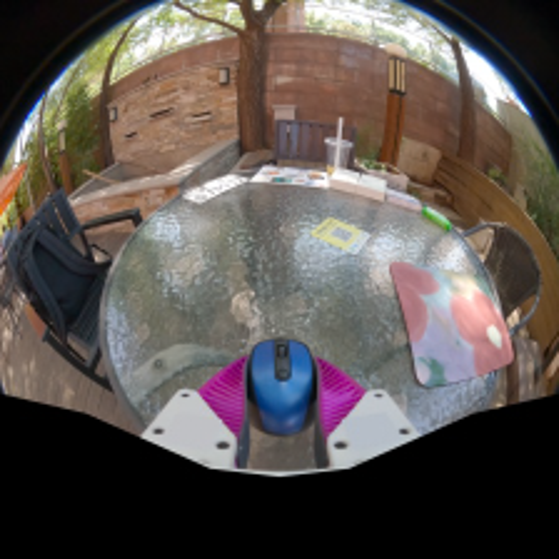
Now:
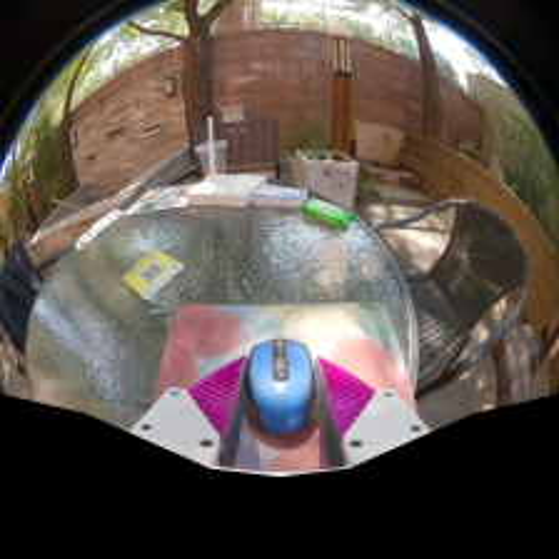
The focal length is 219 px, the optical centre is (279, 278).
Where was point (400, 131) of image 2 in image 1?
[438, 150]
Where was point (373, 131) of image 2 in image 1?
[413, 147]
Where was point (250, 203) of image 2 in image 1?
[385, 199]
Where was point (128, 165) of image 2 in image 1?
[171, 148]
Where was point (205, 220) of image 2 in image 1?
[358, 204]
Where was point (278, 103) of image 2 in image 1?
[328, 108]
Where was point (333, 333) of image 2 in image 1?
[468, 288]
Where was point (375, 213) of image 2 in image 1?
hidden
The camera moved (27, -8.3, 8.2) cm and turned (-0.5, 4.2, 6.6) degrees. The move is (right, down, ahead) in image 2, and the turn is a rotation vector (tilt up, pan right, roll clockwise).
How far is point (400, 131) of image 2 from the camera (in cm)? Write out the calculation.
In image 1: (438, 150)
Lens distortion: too large to triangulate
Depth by eye ≈ 244.1 cm
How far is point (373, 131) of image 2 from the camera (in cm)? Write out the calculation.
In image 1: (413, 147)
Lens distortion: too large to triangulate
Depth by eye ≈ 252.4 cm
